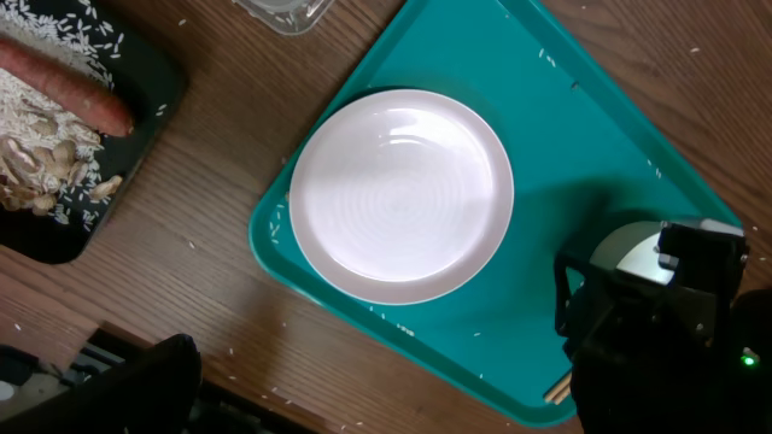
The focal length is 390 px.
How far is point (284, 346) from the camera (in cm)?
38.1
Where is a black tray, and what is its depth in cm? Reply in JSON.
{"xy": [148, 78], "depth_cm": 28.3}
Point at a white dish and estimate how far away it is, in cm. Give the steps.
Location: (403, 186)
Edge pixels: (290, 197), (513, 197)
Apparent size = 513 - 290 = 223 px
Actual size: about 19.1 cm
Depth = focal length * actual size / apparent size = 390 * 19.1 / 223 = 33.4 cm
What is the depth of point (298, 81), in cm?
30.2
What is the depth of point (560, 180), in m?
0.355
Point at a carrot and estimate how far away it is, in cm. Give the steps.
Location: (76, 92)
Edge pixels: (55, 100), (74, 71)
Apparent size = sqrt((74 - 55)^2 + (100 - 71)^2) = 35 px
Actual size: about 2.3 cm
Depth = focal length * actual size / apparent size = 390 * 2.3 / 35 = 25.6 cm
